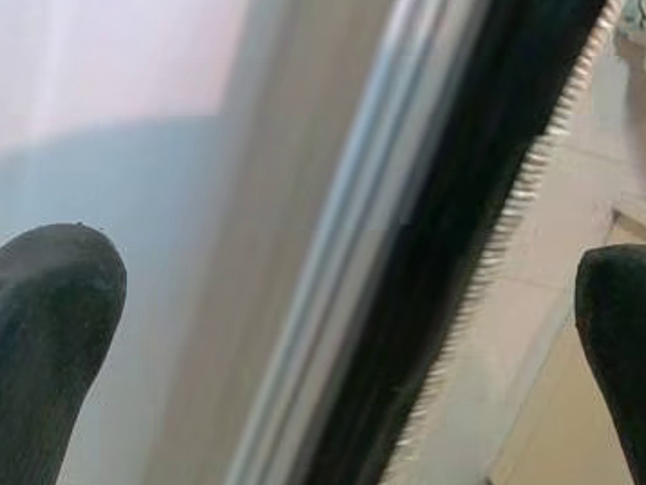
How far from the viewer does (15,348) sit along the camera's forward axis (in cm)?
7.3

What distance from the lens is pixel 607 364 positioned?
9.6 cm

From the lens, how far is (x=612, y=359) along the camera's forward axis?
0.095 m

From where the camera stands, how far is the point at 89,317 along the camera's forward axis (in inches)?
3.30

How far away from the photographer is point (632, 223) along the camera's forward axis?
1028mm
